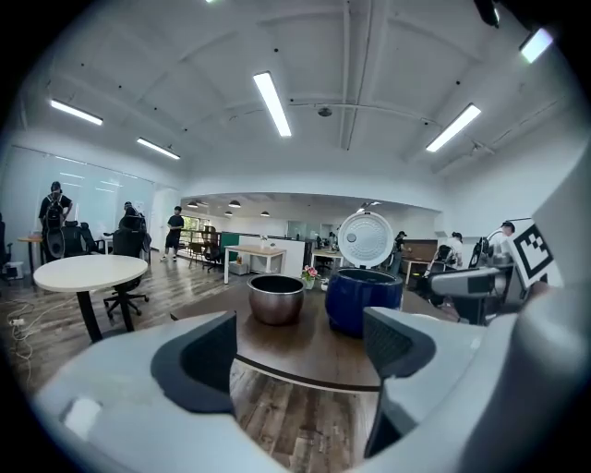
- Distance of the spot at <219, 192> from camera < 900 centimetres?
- yes
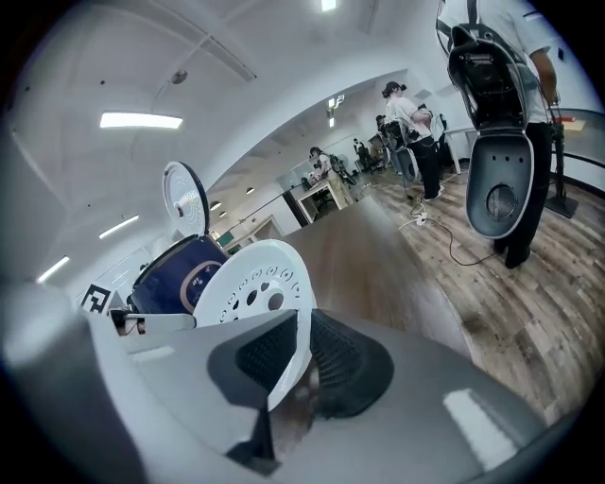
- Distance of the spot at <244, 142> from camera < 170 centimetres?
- no
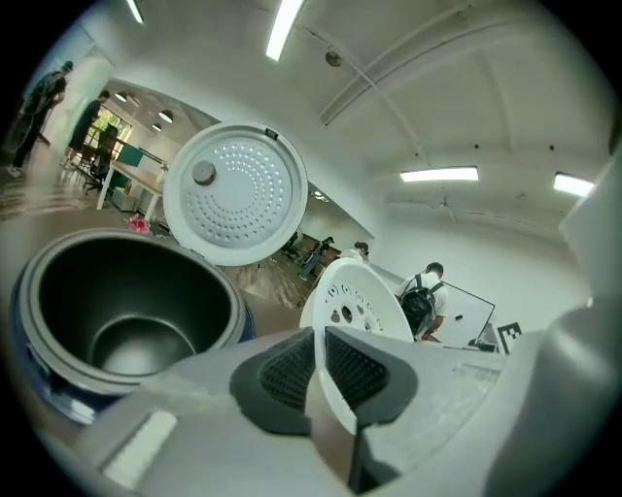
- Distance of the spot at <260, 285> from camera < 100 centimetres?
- no
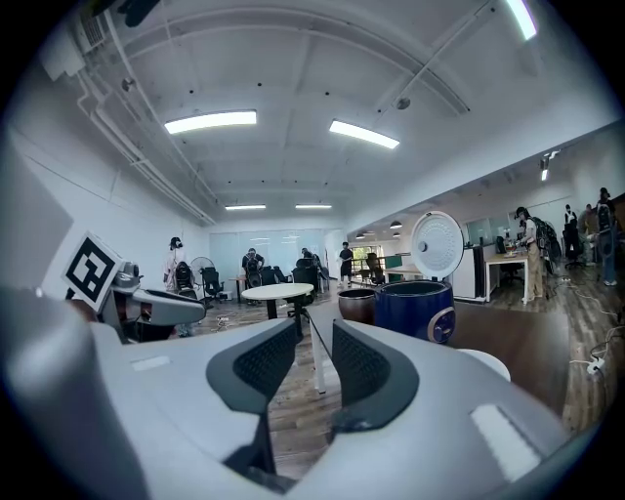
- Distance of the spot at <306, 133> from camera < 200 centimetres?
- no
